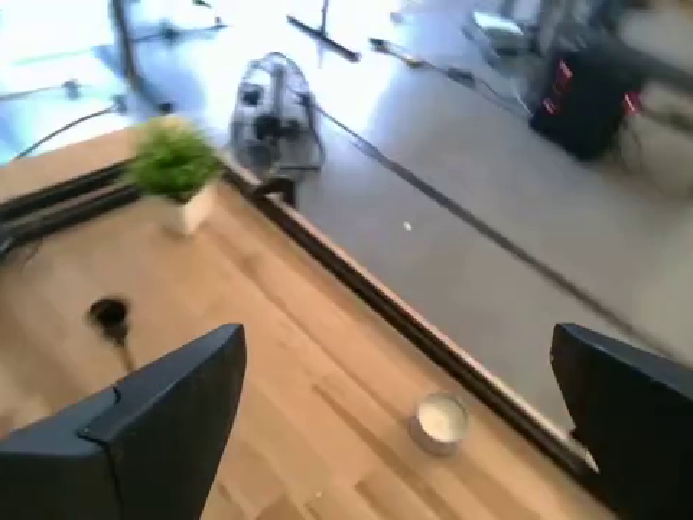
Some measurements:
Any idea how far the spot at x=410, y=318 is from the spot at x=439, y=75?
1) 3.00 m
2) 1.67 m
1
Let me know the depth of the spot at x=257, y=152.
1) 0.93 m
2) 1.86 m
3) 0.47 m
4) 3.69 m
2
Please report the distance between the lens and the spot at x=439, y=75.
1) 1.63 m
2) 3.23 m
3) 12.67 m
4) 6.40 m
2
If I drew a straight line from the spot at x=22, y=104 to the spot at x=257, y=152, how long would it be?
1) 0.74 m
2) 1.35 m
2
In terms of distance from the camera, does the spot at x=22, y=104 exceed the spot at x=266, y=312?
1) Yes
2) No
1
Which of the spot at x=410, y=318 or the spot at x=543, y=26 is the shorter distance from the camera?
1) the spot at x=410, y=318
2) the spot at x=543, y=26
1
From this vantage point, how far off is the spot at x=533, y=474?
1) 0.33 m
2) 0.78 m
3) 0.51 m
4) 0.22 m
3
